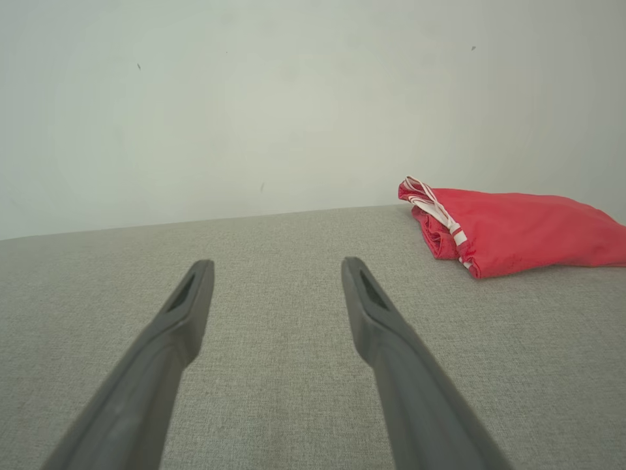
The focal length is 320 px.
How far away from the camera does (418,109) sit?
22.89 inches

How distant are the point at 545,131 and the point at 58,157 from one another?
934mm

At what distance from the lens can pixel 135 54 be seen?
558 mm

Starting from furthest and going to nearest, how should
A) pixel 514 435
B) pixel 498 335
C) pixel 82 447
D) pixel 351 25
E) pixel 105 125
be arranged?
pixel 105 125, pixel 351 25, pixel 498 335, pixel 514 435, pixel 82 447

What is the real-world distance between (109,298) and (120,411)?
30.2 centimetres

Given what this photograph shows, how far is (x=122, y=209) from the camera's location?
669mm

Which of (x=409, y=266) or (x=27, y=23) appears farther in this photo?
(x=27, y=23)

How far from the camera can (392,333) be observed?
8.0 centimetres

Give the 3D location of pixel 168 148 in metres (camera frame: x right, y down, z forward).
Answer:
(-0.282, -0.170, 0.618)

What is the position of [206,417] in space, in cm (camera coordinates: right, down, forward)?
(-6.8, 11.7, 19.1)

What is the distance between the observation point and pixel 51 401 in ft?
0.675

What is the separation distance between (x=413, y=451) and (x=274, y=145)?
0.598 meters

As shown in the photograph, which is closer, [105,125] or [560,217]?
[560,217]

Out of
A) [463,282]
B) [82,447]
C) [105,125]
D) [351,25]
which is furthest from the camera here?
[105,125]

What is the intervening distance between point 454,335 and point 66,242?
53.5cm

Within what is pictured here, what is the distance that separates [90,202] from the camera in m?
0.664

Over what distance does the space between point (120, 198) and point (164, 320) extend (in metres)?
0.698

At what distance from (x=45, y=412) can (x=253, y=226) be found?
11.77 inches

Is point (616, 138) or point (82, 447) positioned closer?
point (82, 447)

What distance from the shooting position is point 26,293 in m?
0.325

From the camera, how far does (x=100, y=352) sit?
242mm

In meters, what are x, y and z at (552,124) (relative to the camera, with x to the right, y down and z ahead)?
(0.414, -0.191, 0.583)

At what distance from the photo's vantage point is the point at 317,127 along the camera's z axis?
59.8 centimetres
